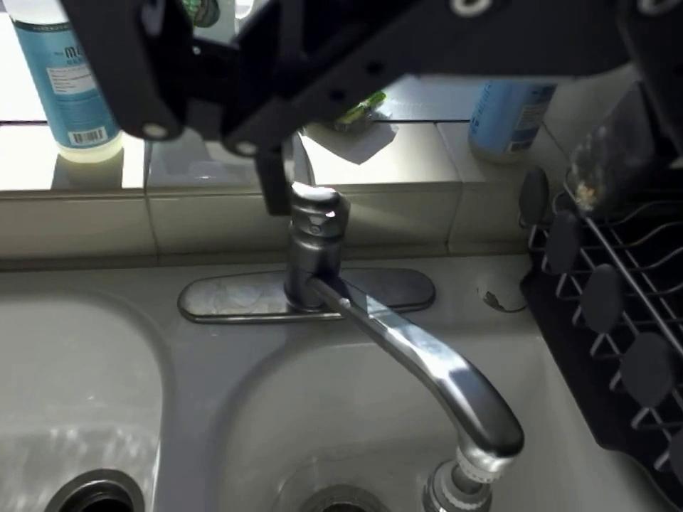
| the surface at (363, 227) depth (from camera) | 50.4 cm |
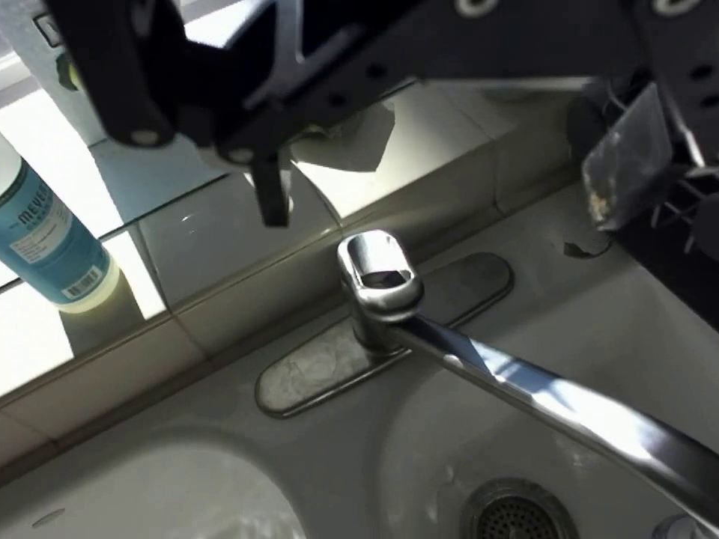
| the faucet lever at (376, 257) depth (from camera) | 43.2 cm |
